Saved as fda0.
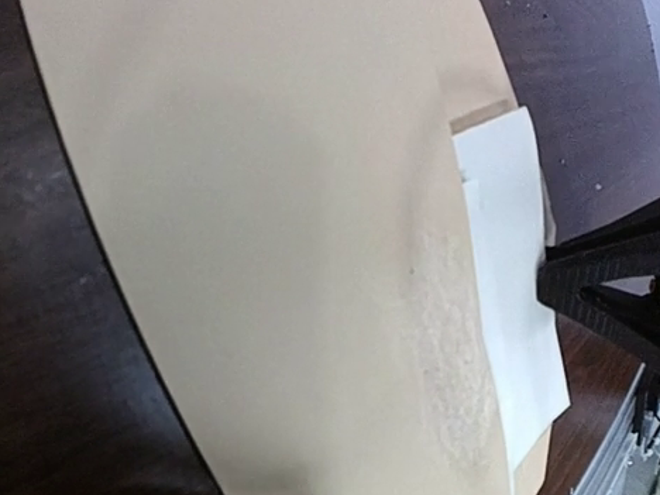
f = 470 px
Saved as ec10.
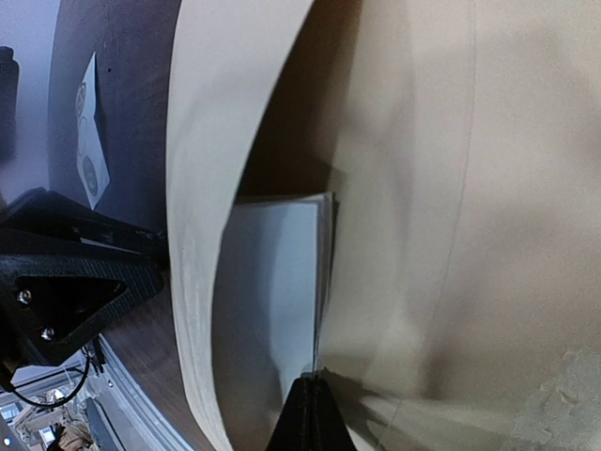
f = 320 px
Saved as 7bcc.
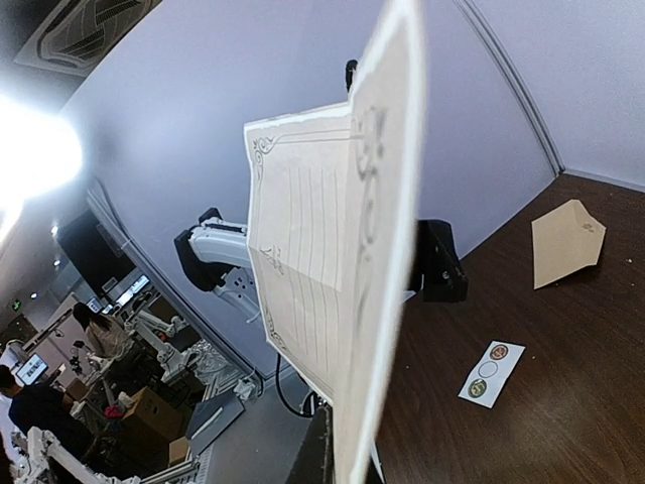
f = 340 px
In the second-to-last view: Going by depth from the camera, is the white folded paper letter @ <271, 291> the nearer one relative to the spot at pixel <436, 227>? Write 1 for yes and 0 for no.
0
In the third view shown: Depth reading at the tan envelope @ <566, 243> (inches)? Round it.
About 21 in
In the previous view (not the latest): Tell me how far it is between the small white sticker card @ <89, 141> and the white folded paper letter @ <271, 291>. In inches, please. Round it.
About 8 in
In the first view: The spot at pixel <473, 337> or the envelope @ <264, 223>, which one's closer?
The envelope @ <264, 223>
